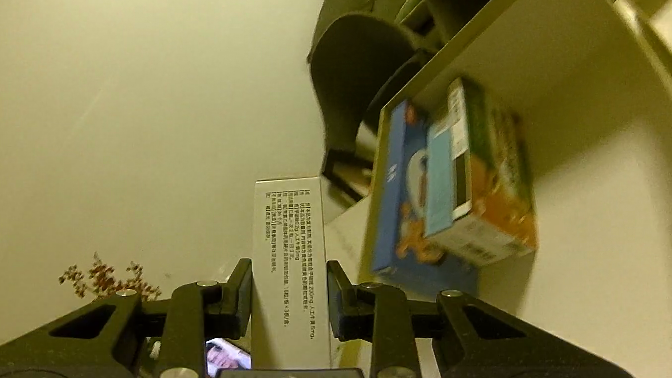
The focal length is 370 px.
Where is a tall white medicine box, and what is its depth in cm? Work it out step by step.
Position in the image: (289, 250)
Endpoints: (253, 276), (325, 272)
Span in pixels = sqrt((325 - 253)^2 + (276 - 272)^2) = 72 px
Physical span: about 2.3 cm
Distance from the camera = focal length * physical span / span in pixels = 370 * 2.3 / 72 = 11.8 cm
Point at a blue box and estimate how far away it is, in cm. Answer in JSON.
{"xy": [400, 195], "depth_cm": 28.9}
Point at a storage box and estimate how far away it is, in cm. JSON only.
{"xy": [583, 116], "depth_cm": 24.1}
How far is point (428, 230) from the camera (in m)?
0.276
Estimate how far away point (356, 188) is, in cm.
117.6
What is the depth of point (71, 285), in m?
0.714
